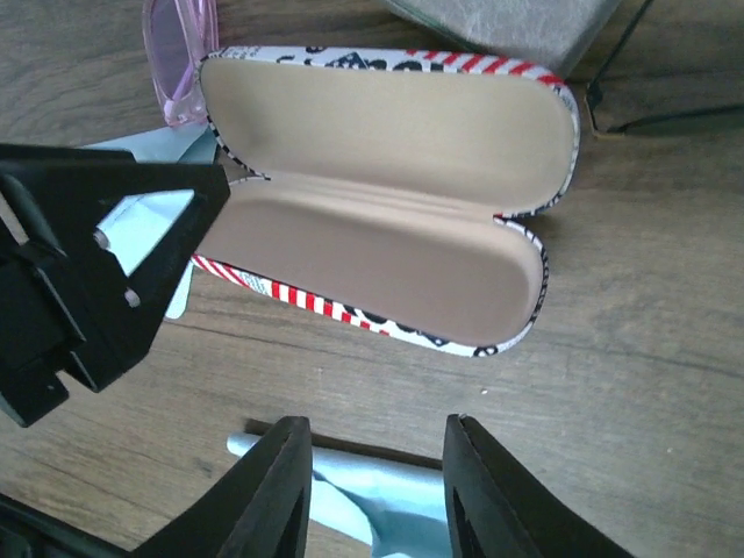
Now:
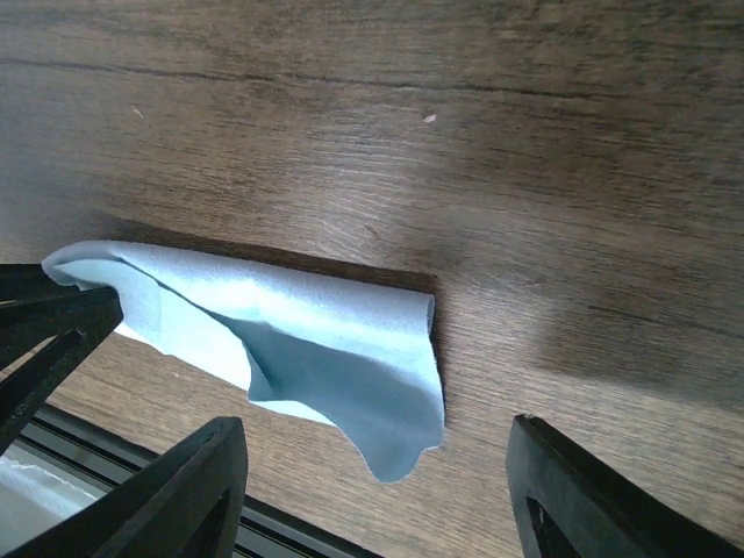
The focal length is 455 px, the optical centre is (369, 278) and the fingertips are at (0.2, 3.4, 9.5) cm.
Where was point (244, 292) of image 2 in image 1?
[371, 477]
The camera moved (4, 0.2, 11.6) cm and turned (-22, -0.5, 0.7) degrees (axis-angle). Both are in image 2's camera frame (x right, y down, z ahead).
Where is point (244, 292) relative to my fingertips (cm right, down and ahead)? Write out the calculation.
In image 1: (371, 477)
Lens distortion: small
Corrected for the turn = (371, 477) rotated by (22, 0.5, -0.7) degrees = (376, 291)
Shift in x = 376 - 244 = 132 px
Pixels from centre = 376 - 369 = 7 px
Depth = (focal length * move right - pixels from centre * move ahead) / shift = (455 * 4 - 7 * 11.6) / 132 = (1820 - 81.2) / 132 = 1738.8 / 132 = 13.2 cm
Right of the camera = (x - centre x) * depth / focal length = (244 - 369) * 13.2 / 455 = -3.6 cm
Down from the camera = (y - centre y) * depth / focal length = (292 - 278) * 13.2 / 455 = 0.4 cm
Offset = (right, down, depth) - fingertips = (-3.6, 0.4, 13.2) - (0.2, 3.4, 9.5) = (-3.8, -3.0, 3.7) cm
Between the fingers? no
